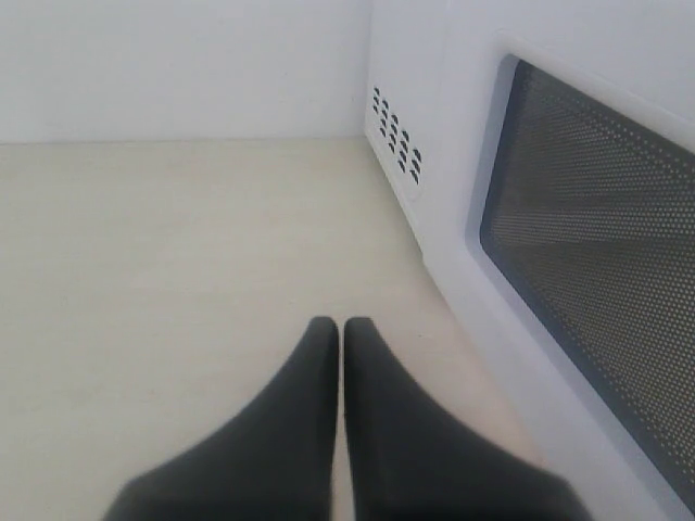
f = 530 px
Estimate the extra distance from the camera to the spot at (21, 52) compared with the spot at (542, 398). No need to be exact. Approximately 27 centimeters.
closer to camera: the spot at (217, 437) or the spot at (294, 287)? The spot at (217, 437).
Let me know the depth of the spot at (606, 252). No need to be exact. Approximately 24 centimeters.
Tell me the distance between the spot at (217, 437) and the spot at (580, 284). No need to be exact. Approximately 23 centimeters.
How far away does the spot at (483, 446) sit from the point where this was shot? No need to be exact. Approximately 6 centimeters.
Where along the depth axis is the spot at (580, 284), counting from the camera? No need to be exact. Approximately 26 centimeters.
Could you work out the distance between the spot at (483, 446) and the spot at (21, 52)? No need to be exact. Approximately 65 centimeters.
What's the as-the-crow-flies distance from the spot at (542, 398) to the spot at (606, 252)? No need to be exact. Approximately 10 centimeters.
